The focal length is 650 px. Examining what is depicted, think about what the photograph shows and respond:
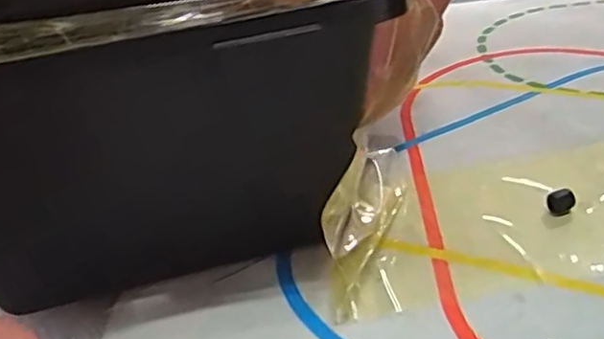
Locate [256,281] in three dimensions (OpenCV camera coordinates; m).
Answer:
(-0.011, 0.028, 0.159)

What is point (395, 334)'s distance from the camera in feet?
0.44

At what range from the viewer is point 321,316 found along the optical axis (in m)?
0.14

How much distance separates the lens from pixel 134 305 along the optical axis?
15.8 cm

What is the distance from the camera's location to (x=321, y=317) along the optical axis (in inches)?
5.63

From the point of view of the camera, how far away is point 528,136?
0.664ft

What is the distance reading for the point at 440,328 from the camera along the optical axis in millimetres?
135

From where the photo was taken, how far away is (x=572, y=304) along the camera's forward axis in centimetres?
13.5

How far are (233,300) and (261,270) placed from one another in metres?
0.01

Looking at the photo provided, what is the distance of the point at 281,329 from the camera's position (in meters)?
0.14

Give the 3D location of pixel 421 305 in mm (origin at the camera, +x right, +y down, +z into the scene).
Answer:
(27, 31, 143)

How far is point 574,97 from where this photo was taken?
0.716ft

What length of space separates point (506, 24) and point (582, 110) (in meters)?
0.10

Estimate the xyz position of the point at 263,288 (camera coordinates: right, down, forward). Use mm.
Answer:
(-9, 29, 155)
